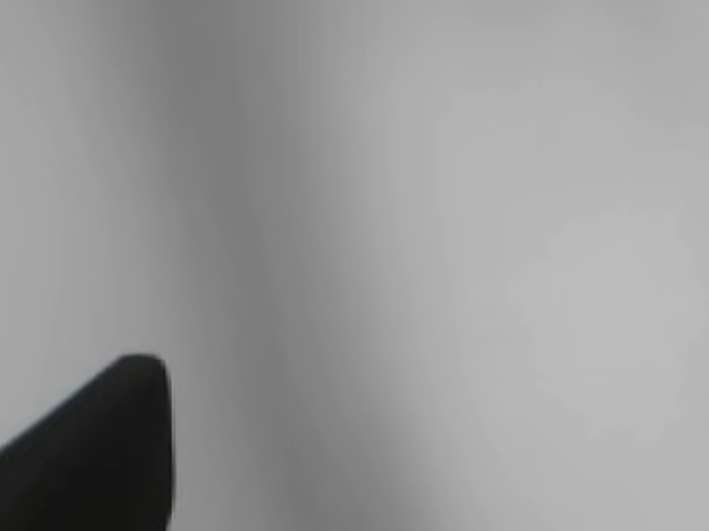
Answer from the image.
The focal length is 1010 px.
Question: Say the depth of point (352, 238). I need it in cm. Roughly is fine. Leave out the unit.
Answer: 33

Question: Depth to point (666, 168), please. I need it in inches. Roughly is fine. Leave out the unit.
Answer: 12

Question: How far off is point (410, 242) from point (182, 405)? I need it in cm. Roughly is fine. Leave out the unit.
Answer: 9

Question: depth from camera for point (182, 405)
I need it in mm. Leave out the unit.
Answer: 349

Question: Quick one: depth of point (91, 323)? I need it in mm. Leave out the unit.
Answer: 344

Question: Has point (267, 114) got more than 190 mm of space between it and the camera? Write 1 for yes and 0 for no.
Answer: 1

